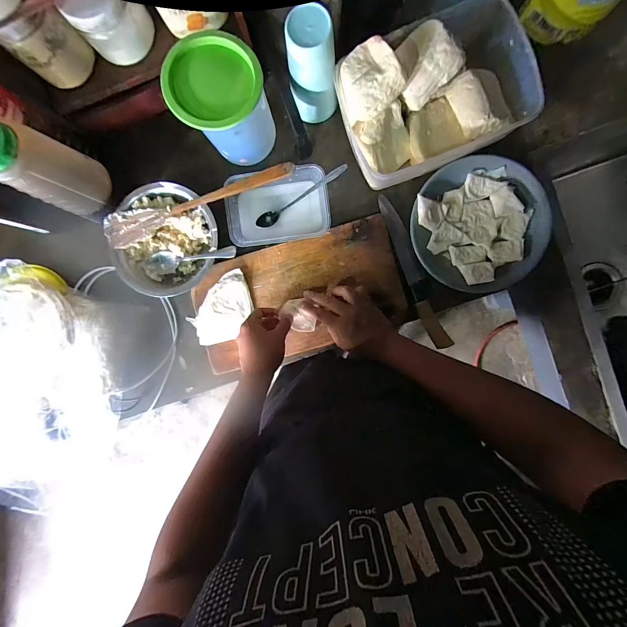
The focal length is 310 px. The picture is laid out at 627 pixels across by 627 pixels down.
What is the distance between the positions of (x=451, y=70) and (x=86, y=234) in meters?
0.733

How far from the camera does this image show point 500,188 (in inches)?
20.03

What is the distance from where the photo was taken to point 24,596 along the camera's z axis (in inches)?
59.76

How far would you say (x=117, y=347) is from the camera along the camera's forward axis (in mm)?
570

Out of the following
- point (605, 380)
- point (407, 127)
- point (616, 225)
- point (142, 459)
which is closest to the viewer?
point (407, 127)

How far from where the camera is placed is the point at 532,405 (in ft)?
1.196

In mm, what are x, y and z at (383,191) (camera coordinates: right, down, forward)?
(118, -204, 520)

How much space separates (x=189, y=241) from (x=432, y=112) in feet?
1.467

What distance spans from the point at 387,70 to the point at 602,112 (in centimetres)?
40.5

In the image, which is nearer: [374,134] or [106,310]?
[374,134]

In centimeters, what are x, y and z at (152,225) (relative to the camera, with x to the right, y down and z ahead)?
(-27.9, -15.1, 53.5)

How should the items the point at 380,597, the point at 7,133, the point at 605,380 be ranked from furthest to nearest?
the point at 605,380 → the point at 7,133 → the point at 380,597

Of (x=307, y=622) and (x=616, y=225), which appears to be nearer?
(x=307, y=622)

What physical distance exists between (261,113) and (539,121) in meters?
0.468

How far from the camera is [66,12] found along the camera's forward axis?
0.370 metres

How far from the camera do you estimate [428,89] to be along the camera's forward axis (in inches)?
17.35

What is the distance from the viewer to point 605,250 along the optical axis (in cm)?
73.3

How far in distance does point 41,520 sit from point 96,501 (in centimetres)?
30.2

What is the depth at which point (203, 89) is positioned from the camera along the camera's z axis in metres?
0.405

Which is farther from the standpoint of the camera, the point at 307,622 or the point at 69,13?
the point at 69,13

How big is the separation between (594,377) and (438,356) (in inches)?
12.90

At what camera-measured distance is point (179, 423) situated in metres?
1.426

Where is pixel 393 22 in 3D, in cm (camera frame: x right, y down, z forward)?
(14.4, -52.1, 55.4)
